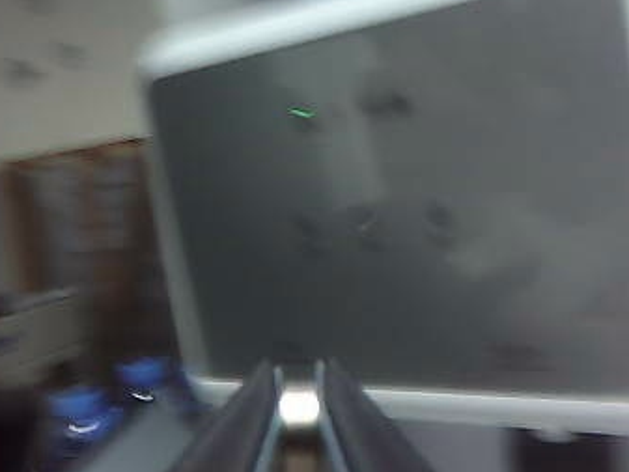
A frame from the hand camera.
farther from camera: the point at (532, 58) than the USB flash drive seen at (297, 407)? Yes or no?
yes

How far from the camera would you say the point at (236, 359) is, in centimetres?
~39 centimetres

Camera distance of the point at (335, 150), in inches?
~13 inches

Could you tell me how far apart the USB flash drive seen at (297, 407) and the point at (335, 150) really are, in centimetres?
~25 centimetres

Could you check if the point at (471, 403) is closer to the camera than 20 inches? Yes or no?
yes

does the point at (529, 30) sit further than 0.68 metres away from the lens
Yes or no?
no

